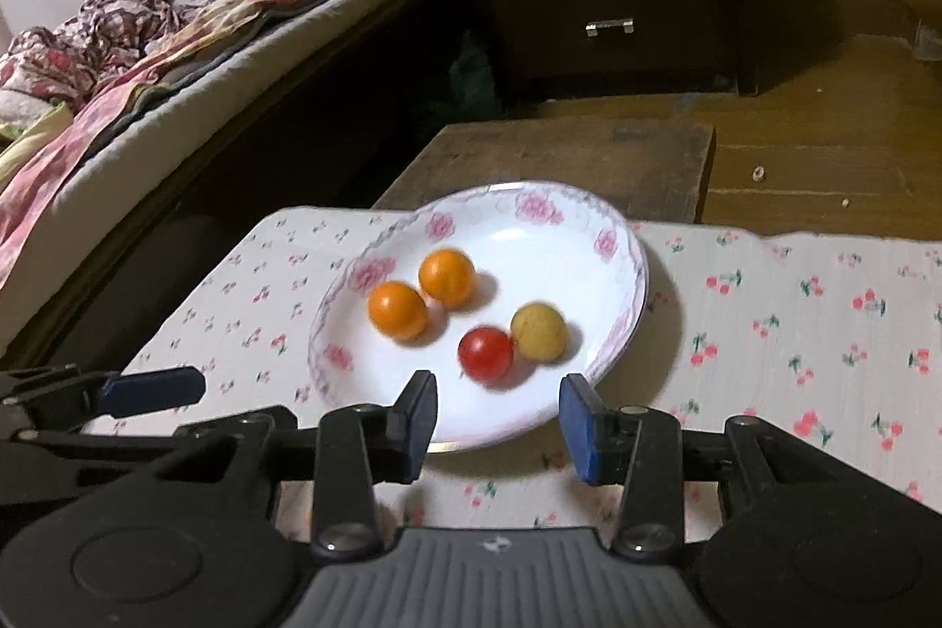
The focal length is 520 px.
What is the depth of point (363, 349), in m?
0.287
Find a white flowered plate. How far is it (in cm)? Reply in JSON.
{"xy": [543, 241], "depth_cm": 31.2}
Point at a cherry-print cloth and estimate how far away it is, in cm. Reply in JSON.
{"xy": [877, 351], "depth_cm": 19.4}
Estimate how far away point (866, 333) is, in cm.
20.3
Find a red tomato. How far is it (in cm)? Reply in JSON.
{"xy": [485, 351], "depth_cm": 24.0}
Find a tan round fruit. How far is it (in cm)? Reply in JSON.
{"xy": [539, 328], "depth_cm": 24.2}
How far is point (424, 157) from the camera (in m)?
0.497
